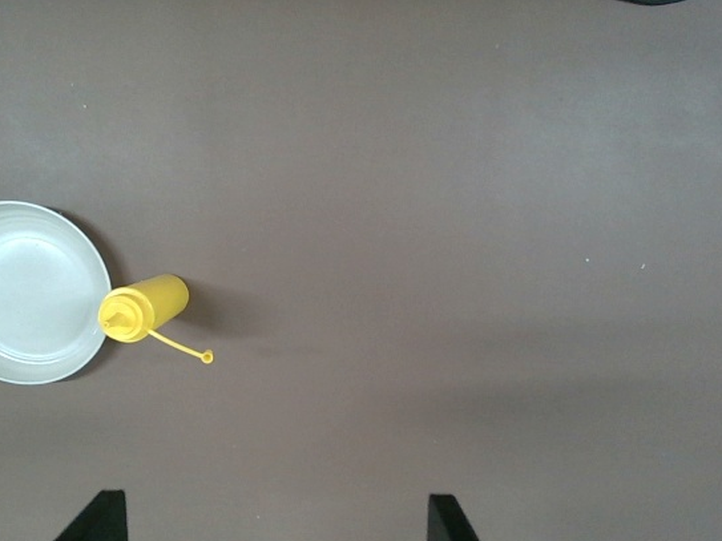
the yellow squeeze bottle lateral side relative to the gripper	left
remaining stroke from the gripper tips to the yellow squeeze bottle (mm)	275
